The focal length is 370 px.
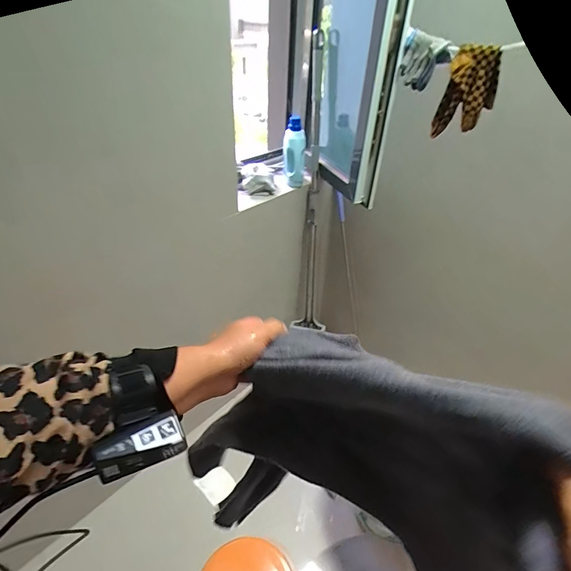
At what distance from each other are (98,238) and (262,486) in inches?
29.89

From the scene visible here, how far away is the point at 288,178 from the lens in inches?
49.69

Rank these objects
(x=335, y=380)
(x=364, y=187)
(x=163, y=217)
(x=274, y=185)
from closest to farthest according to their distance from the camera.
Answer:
(x=335, y=380)
(x=163, y=217)
(x=364, y=187)
(x=274, y=185)

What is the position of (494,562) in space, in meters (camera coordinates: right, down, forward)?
(0.175, 0.232, 0.309)

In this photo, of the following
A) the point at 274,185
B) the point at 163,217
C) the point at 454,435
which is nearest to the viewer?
the point at 454,435

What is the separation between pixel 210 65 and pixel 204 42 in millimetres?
52

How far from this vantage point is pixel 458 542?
0.321 meters

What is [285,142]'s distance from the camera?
1.235 m

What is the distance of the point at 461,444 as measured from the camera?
0.911 ft

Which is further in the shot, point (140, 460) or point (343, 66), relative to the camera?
point (343, 66)

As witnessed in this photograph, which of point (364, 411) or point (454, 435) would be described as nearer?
point (454, 435)

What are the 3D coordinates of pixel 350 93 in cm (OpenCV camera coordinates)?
(21.3, -62.9, 120.4)

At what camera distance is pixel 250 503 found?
492mm

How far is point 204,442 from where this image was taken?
0.455 metres

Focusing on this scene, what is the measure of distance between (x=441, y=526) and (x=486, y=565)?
43mm

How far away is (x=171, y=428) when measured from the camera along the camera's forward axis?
1.013ft

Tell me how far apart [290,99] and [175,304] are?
0.879 meters

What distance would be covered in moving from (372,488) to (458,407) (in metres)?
0.148

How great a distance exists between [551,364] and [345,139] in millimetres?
1017

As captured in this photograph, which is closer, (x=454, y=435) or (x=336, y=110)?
(x=454, y=435)

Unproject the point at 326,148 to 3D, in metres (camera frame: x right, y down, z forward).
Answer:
(0.145, -0.488, 1.311)

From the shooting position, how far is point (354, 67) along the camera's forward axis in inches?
44.83

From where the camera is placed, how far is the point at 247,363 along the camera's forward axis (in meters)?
0.400
